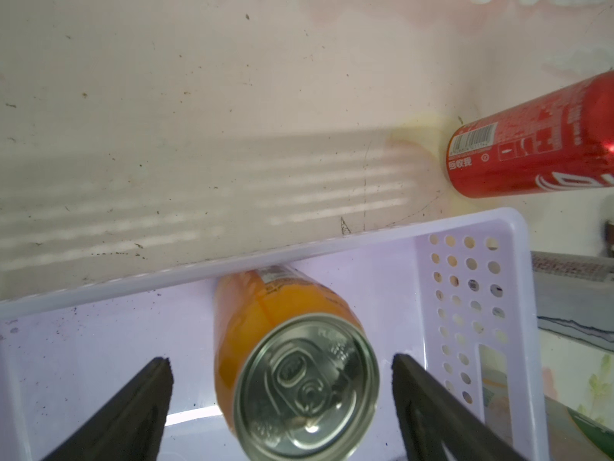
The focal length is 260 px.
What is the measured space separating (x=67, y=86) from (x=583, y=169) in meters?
0.329

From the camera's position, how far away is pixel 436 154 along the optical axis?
0.257m

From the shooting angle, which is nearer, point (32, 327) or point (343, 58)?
point (32, 327)

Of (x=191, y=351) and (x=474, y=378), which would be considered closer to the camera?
(x=191, y=351)

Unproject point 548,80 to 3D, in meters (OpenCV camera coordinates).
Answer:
(0.258, -0.152, 0.305)

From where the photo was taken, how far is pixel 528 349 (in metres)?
0.180

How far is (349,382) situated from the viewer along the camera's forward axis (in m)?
0.098

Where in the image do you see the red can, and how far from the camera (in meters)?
(555,136), 0.177 meters

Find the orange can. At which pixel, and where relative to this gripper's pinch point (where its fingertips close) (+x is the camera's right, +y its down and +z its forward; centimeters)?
(296, 359), offset (0.6, -0.7, -0.5)

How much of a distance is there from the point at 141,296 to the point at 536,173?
0.285 meters

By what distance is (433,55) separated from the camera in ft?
0.828

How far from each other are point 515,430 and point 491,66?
296 millimetres

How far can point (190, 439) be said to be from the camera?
0.608ft

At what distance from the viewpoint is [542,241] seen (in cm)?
30.8

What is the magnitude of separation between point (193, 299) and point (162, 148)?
104 millimetres

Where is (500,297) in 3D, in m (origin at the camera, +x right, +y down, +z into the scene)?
(0.127, 0.041, 0.187)

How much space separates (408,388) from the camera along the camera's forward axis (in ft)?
0.298

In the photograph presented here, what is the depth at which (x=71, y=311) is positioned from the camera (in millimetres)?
156

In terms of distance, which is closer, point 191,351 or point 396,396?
point 396,396

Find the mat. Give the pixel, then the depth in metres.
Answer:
(157, 159), 0.173 metres
